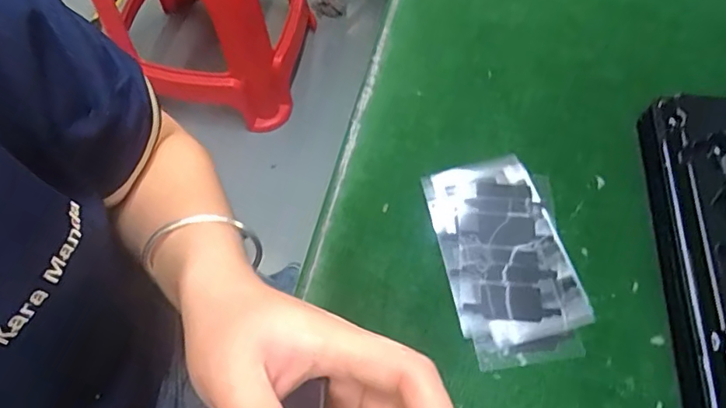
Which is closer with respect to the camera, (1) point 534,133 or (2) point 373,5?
(1) point 534,133

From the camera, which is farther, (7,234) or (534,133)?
(534,133)

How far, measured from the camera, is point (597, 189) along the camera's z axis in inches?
12.45

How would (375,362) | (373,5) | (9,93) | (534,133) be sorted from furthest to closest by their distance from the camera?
(373,5), (534,133), (9,93), (375,362)

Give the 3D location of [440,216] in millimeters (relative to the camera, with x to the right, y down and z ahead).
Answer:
(45, 7, 303)

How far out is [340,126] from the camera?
1.504 m

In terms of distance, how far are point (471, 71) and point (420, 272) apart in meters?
0.151

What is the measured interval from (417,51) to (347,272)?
17.0 centimetres

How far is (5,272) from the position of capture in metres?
0.227

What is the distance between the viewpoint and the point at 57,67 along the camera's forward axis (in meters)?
0.238

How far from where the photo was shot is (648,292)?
287mm

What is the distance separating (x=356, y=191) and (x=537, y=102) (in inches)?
5.40

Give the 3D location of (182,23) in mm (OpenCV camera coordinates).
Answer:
(-496, -495, 1436)

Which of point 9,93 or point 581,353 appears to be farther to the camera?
point 581,353

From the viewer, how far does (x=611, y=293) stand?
0.286 m

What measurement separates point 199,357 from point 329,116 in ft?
4.370

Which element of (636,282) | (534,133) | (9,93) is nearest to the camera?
(9,93)

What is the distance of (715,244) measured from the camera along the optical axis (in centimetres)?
26.5

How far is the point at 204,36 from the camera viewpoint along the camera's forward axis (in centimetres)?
145.8

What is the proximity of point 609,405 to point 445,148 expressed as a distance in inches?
6.66

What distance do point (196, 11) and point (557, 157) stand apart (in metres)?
1.309

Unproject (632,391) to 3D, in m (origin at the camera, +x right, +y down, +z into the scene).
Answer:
(0.136, 0.094, 0.264)

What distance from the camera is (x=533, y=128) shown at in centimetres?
33.4
